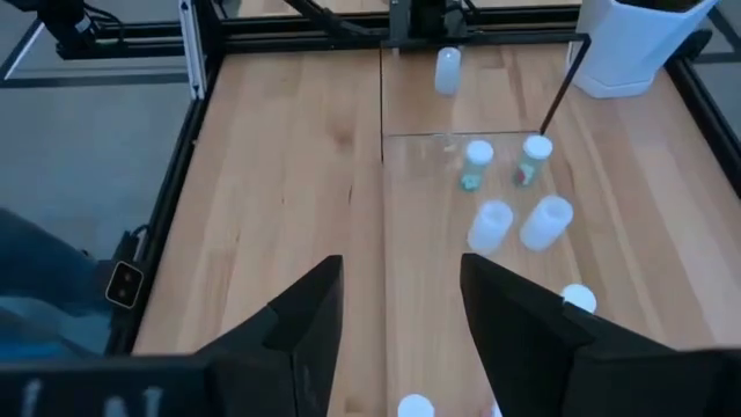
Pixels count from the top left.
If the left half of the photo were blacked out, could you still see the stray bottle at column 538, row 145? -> yes
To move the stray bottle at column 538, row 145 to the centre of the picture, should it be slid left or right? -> left
